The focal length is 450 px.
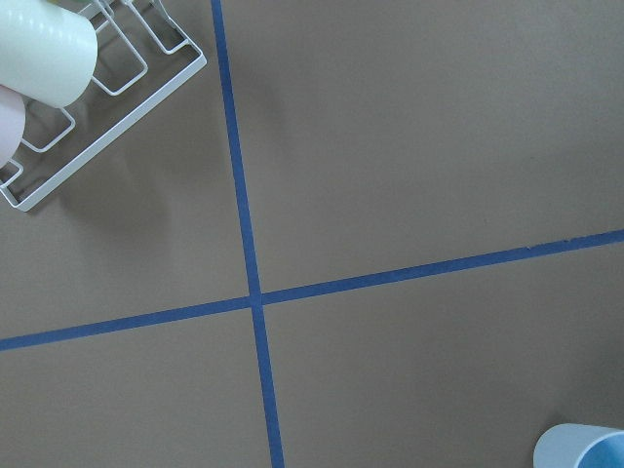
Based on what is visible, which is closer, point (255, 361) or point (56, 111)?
point (255, 361)

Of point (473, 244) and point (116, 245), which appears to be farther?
point (116, 245)

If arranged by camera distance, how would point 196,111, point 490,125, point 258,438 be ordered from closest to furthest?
point 258,438, point 490,125, point 196,111

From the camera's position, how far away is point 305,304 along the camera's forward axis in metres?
0.39

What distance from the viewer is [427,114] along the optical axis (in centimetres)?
41.5

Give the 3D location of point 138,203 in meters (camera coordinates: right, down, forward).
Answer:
(-0.161, -0.031, 0.420)

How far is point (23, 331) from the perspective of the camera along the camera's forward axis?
0.40m

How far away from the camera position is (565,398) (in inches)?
13.91

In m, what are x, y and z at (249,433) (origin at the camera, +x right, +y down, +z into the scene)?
(-0.051, 0.160, 0.368)

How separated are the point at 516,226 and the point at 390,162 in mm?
121

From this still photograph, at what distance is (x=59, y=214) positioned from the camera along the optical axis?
42.5 centimetres

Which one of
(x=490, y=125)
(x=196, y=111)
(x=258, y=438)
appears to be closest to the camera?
(x=258, y=438)

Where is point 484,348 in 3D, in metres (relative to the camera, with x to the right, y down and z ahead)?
(0.139, 0.091, 0.367)

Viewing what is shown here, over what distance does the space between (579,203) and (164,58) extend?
406 millimetres

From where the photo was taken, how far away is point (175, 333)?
1.282 feet

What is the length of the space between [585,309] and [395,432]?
0.600ft

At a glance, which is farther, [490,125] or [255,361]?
[490,125]

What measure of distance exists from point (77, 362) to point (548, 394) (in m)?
0.39

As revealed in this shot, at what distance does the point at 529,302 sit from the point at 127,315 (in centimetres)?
34.2

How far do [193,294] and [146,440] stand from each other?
124mm

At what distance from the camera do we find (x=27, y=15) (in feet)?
1.02

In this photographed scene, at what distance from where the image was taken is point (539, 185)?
1.285 ft

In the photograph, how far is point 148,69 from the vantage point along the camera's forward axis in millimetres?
445
